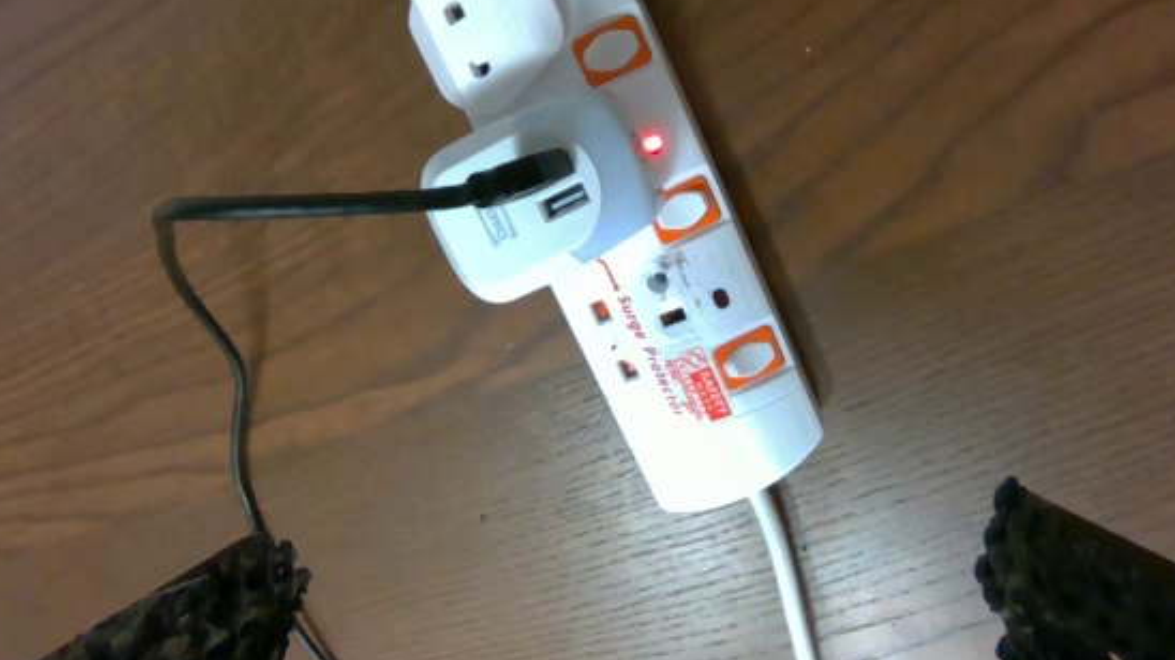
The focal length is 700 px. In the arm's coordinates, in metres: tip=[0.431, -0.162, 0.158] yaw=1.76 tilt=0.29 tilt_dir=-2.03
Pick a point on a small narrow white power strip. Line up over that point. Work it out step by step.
Small narrow white power strip: pixel (528, 24)
Where the gripper would land: (714, 312)
Gap right in the image ≈ -0.060 m
Gap up in the image ≈ 0.090 m
Image right, in the arm's axes = (cos(yaw), sin(yaw)) = (cos(1.76), sin(1.76)) = (-0.188, 0.982)
Image up, in the arm's axes = (-sin(yaw), cos(yaw)) = (-0.982, -0.188)
Move = gap right × image right + gap up × image up = -0.060 × (-0.188, 0.982) + 0.090 × (-0.982, -0.188) = (-0.077, -0.076) m
Target = tip + move = (0.431, -0.162) + (-0.077, -0.076) = (0.354, -0.238) m
Length of the move = √((-0.077)² + (-0.076)²) = 0.108 m
Lined up before moving (within 0.02 m)? 0.108 ≥ 0.02, so no
